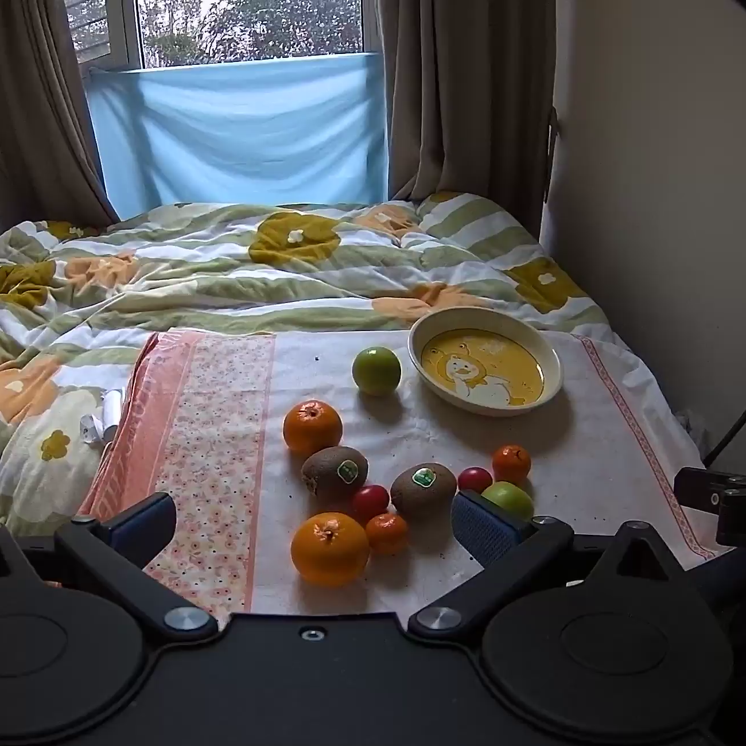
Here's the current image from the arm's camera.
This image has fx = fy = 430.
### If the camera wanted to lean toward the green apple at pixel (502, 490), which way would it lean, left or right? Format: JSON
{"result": "right"}

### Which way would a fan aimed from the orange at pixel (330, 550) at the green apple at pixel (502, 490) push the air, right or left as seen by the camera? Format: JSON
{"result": "right"}

